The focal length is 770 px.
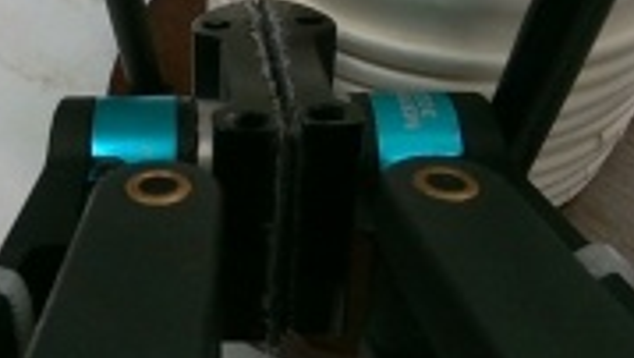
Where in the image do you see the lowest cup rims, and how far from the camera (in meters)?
(433, 19), 0.092 meters

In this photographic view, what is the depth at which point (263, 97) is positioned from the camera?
8.5cm

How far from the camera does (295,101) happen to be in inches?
3.26

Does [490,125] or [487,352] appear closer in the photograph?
[487,352]

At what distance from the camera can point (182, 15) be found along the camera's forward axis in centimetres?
15.8

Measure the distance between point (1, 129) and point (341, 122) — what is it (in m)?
0.099

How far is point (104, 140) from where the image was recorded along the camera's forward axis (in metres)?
0.083

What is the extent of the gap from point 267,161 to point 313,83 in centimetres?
1.1

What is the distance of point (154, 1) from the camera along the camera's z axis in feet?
0.532

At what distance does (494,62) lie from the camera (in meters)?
0.095

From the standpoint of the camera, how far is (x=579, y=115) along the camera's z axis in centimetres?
10.8

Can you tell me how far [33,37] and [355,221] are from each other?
113 millimetres

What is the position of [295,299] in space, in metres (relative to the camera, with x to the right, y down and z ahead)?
(-0.003, 0.014, 0.091)

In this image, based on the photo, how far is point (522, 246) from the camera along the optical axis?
0.067 metres

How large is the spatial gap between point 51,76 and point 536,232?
123 millimetres

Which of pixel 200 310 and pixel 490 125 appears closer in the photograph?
pixel 200 310

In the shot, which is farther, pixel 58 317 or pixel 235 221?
pixel 235 221

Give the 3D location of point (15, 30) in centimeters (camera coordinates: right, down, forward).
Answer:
(-7.0, -3.4, 16.9)
